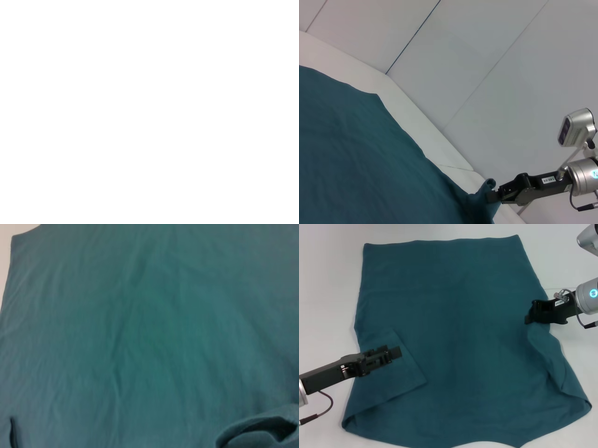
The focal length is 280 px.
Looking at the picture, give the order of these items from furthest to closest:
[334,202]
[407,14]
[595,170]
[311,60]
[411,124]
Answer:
[407,14], [411,124], [311,60], [595,170], [334,202]

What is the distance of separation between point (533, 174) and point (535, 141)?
9.7cm

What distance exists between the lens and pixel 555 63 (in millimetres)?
852

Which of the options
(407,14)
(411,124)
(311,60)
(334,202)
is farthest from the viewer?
(407,14)

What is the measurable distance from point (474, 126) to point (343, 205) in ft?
2.122

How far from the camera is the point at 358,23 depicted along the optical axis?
38.26 inches

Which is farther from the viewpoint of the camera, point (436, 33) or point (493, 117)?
point (436, 33)

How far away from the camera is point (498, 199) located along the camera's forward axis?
54.3cm

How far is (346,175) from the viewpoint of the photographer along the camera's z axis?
410mm

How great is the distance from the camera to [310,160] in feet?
1.259

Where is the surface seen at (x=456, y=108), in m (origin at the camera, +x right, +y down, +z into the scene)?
(0.039, -0.019, 1.005)

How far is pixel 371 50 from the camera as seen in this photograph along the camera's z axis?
1.074 m

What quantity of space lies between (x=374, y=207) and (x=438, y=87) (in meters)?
0.709

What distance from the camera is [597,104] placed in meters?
0.778

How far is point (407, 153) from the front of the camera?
2.077 feet

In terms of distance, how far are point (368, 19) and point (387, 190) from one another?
2.357ft

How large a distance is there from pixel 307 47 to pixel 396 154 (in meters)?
0.419

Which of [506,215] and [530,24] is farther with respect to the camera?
[530,24]

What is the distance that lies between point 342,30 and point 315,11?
0.349ft

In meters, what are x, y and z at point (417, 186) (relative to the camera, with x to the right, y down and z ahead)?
(-0.051, 0.135, 0.532)

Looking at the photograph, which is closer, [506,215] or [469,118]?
[506,215]

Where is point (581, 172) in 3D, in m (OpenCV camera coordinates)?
(0.242, 0.104, 0.510)

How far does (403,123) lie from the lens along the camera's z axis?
0.806 meters
